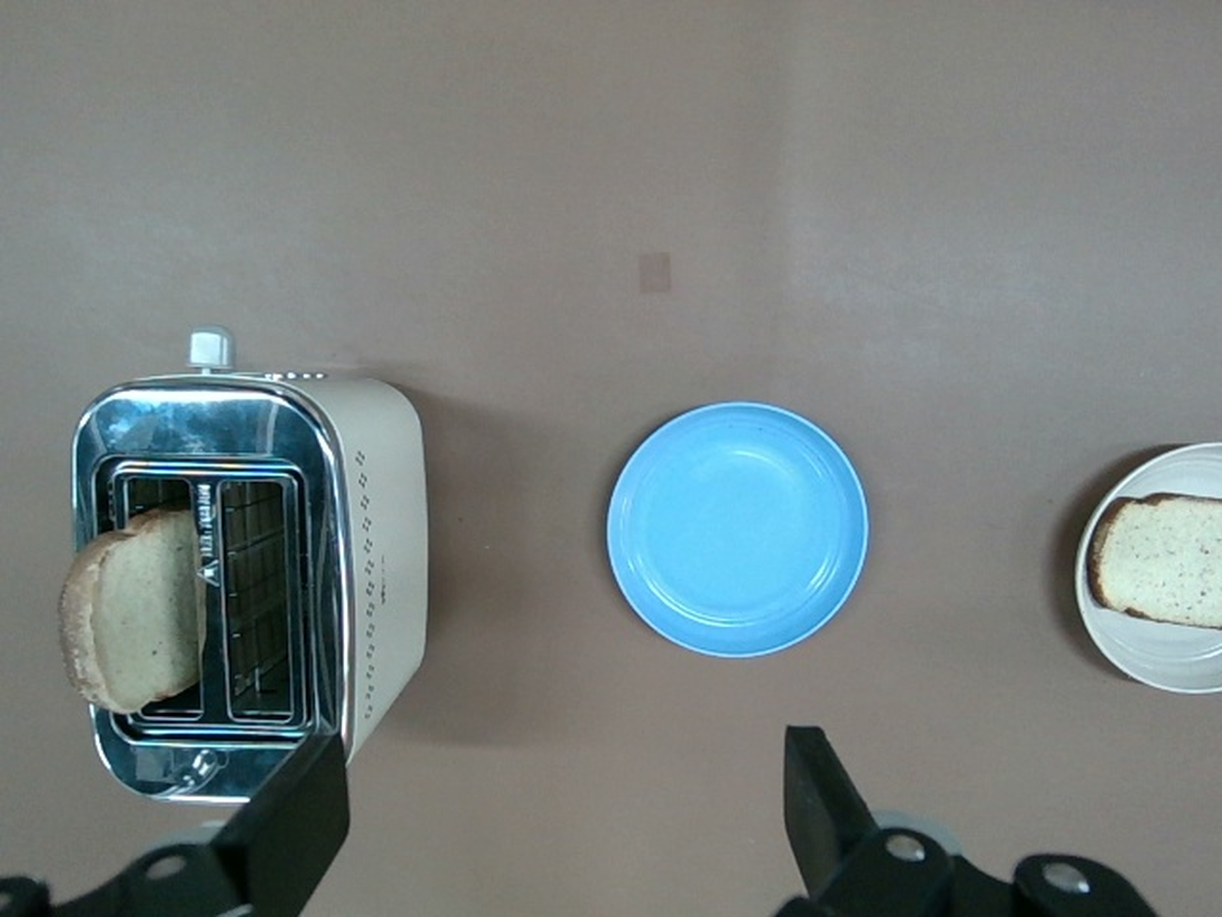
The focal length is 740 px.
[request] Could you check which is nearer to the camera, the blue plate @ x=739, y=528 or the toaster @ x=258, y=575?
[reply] The toaster.
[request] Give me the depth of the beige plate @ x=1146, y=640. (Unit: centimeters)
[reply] About 58.3 centimeters.
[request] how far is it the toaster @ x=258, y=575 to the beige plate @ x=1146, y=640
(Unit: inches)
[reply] About 25.7 inches.
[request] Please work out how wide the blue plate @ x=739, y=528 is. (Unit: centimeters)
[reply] About 20.2 centimeters.
